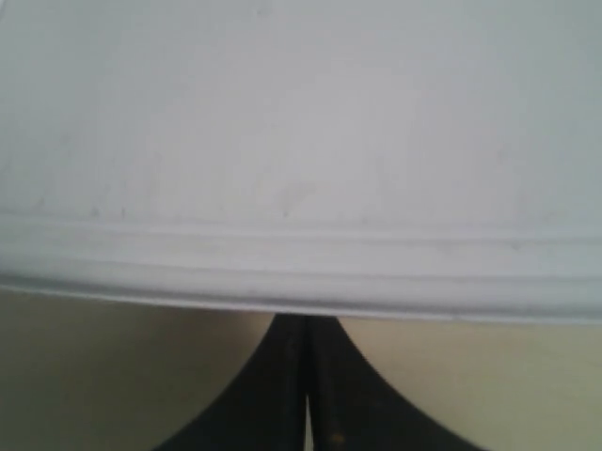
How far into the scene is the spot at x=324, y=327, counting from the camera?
101 millimetres
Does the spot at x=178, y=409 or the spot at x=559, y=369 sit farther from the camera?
the spot at x=178, y=409
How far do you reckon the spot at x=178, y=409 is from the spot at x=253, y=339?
31 millimetres
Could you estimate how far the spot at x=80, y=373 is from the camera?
156 millimetres
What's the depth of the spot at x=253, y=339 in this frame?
147 millimetres
